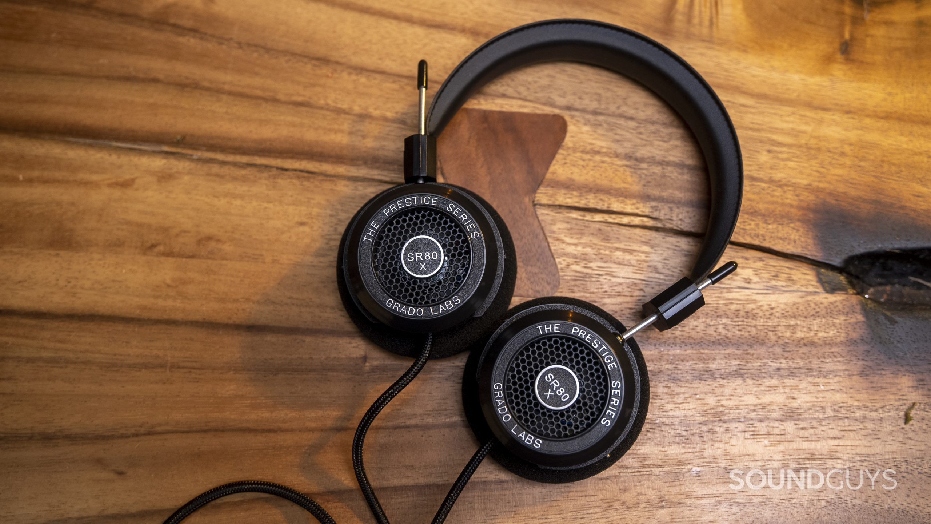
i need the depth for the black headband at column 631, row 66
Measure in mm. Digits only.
277

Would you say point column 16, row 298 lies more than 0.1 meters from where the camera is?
yep

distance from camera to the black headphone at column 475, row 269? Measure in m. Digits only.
0.238

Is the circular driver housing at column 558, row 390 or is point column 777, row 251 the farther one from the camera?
point column 777, row 251

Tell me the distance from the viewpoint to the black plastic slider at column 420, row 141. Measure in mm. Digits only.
252

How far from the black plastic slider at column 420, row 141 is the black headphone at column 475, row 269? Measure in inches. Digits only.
2.2

